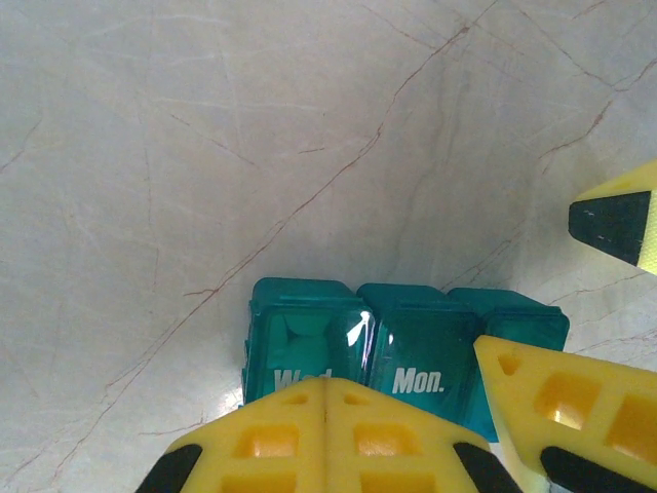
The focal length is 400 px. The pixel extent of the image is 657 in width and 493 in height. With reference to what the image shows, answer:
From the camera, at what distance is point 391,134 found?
108mm

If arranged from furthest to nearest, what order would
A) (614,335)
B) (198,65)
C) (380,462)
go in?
(614,335), (198,65), (380,462)

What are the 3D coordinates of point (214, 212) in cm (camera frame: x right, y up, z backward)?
(-2.7, 0.9, -10.1)

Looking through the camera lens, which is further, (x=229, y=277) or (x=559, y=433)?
(x=229, y=277)

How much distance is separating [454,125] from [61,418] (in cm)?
13.1

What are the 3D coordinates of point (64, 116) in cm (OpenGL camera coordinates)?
(-5.7, 2.9, -8.8)

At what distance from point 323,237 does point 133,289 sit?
50mm

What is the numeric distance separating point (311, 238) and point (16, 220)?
6.9 centimetres

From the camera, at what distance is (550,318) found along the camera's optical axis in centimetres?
10.8

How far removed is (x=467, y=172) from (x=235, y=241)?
0.07 metres

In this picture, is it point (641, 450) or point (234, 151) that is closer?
point (641, 450)

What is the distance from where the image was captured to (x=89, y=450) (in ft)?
0.35

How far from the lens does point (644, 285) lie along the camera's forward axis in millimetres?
145

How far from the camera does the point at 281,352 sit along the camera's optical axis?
0.09 metres

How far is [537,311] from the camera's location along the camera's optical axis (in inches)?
4.22

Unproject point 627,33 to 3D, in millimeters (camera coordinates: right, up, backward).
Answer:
(91, 64, -119)

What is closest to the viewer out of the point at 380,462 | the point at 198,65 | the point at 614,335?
the point at 380,462

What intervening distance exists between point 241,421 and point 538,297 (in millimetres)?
108

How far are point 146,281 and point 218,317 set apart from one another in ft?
0.07

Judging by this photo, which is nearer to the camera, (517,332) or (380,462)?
(380,462)

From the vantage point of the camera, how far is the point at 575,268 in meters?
0.14

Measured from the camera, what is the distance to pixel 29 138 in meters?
0.09

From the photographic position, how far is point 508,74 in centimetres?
11.2
